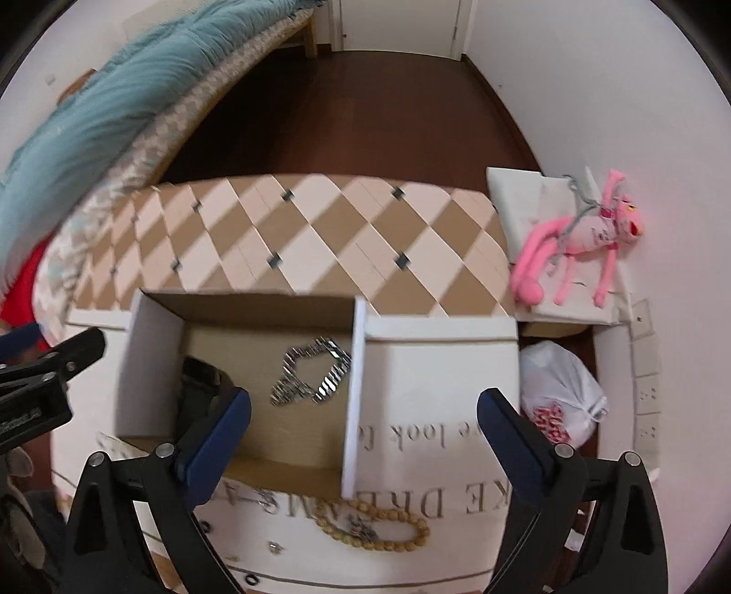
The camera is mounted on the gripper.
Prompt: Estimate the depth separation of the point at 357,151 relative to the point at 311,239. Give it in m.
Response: 0.679 metres

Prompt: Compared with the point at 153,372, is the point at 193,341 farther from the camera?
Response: yes

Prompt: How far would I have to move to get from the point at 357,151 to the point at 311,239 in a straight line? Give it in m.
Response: 0.865 metres

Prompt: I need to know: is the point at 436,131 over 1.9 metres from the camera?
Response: no

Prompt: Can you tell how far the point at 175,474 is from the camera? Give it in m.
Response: 0.056 metres

